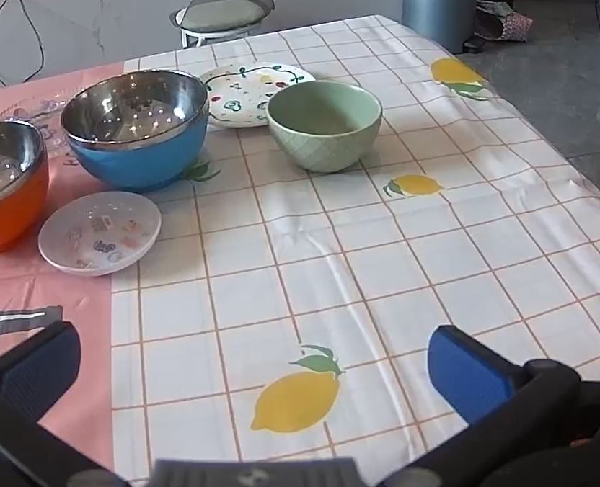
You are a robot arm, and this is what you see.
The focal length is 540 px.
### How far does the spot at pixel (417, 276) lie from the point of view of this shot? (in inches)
14.7in.

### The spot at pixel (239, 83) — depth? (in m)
0.583m.

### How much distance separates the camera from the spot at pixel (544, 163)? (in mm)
469mm.

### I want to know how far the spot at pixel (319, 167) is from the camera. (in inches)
17.3in.

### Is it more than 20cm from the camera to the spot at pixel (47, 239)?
Yes.

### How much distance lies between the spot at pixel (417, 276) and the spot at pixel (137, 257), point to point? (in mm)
197mm.

